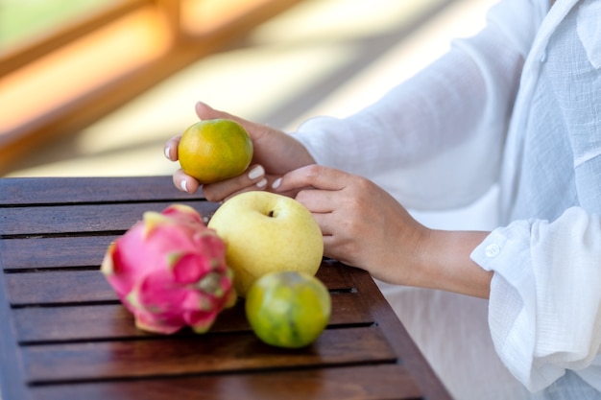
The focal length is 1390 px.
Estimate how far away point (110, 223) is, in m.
1.315
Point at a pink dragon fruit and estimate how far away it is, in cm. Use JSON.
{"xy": [171, 271], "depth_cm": 102.2}
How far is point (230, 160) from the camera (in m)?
1.306
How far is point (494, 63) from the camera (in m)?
1.566
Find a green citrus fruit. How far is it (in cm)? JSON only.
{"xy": [288, 308], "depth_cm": 104.9}
